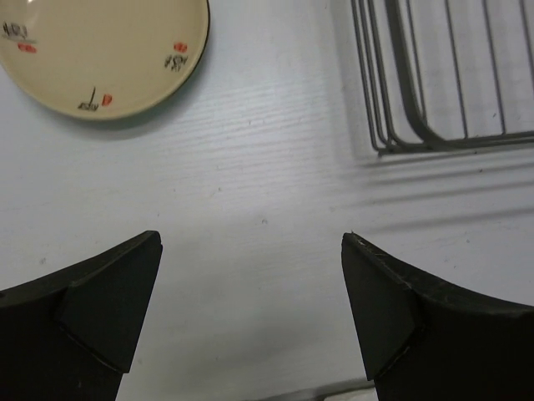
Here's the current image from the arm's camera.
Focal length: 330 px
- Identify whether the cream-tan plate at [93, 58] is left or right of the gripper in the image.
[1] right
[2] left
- 2
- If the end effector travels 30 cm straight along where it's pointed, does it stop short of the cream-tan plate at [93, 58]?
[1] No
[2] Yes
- 1
